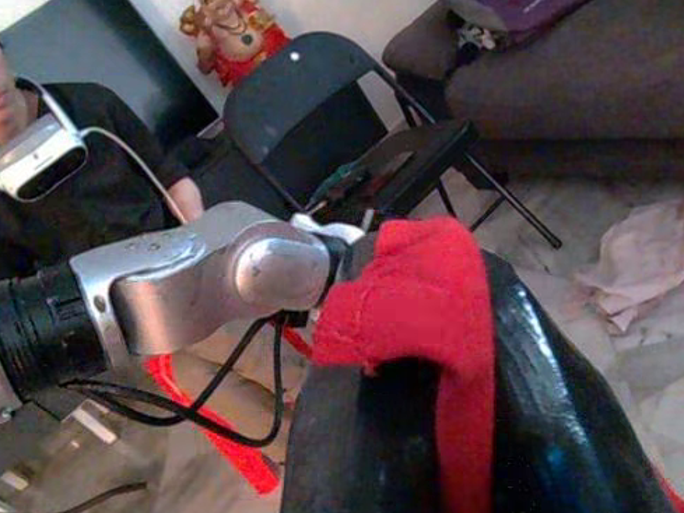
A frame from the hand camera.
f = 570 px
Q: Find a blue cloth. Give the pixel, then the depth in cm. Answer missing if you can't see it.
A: missing
Q: What depth would a depth sensor at the camera report for the spot at pixel [116, 106]? Reply in plain English.
A: I'd say 106.9 cm.
Q: Give the pixel coordinates of the person. Answer missing if you can't see it.
A: [101, 200]
